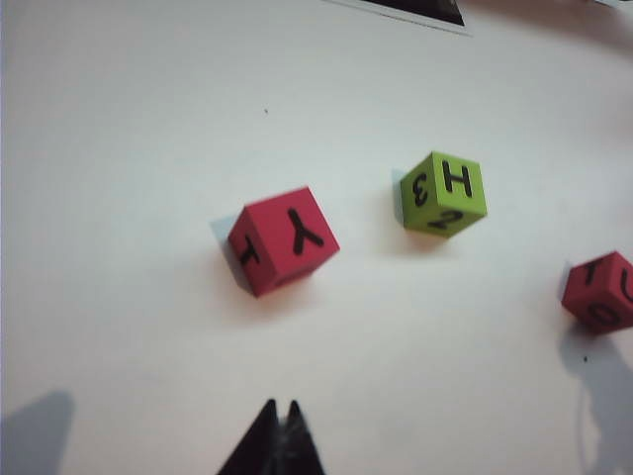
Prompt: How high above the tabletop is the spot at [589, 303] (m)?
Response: Its height is 0.026 meters.

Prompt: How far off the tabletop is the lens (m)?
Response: The camera is at 0.299 meters.

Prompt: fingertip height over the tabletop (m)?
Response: The tips are 0.202 meters up.

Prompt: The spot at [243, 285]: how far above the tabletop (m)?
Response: It's 0.000 meters up.

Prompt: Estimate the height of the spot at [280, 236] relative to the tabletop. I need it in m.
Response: Its height is 0.051 meters.

